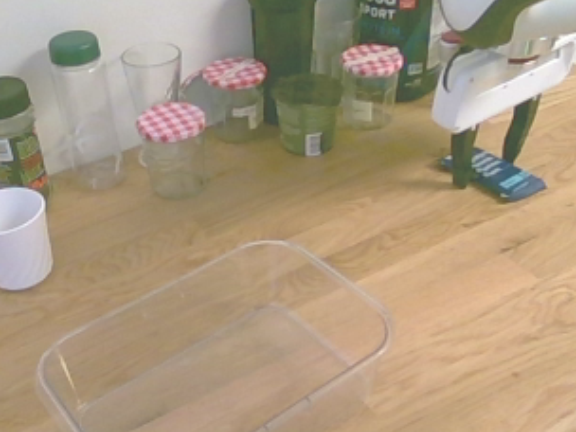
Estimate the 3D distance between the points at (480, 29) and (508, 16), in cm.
3.1
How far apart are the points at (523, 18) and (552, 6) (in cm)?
3.1
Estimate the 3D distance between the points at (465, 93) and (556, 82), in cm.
16.3
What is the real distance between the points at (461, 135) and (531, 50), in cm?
11.8
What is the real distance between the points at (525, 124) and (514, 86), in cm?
8.4
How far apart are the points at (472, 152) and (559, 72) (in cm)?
13.8
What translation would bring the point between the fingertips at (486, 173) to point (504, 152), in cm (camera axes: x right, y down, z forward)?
2.9, -2.7, 1.6
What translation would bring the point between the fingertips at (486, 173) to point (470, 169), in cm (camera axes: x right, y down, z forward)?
-3.3, -0.1, -4.4
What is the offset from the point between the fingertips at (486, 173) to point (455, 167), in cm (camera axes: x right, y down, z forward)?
-4.7, -0.4, -3.2
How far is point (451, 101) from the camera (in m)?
0.779
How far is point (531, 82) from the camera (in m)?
0.834
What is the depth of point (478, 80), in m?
0.776
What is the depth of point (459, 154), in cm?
86.0
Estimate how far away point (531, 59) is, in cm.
78.9
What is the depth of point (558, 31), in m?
0.656
